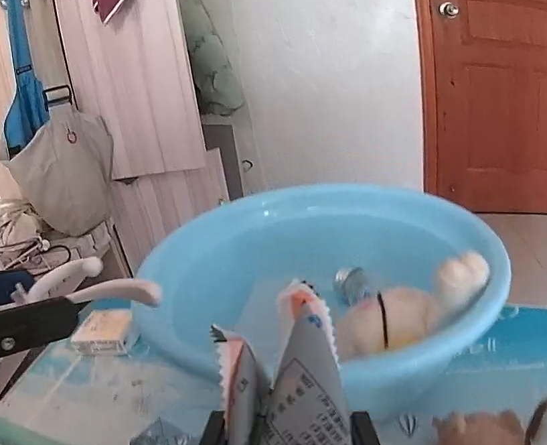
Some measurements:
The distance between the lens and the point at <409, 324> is 21.4 centimetres.
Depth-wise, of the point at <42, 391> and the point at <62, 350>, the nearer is the point at <42, 391>.
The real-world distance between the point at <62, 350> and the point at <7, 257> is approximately 72.0 centimetres.
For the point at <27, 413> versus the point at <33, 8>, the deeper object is the point at <33, 8>.
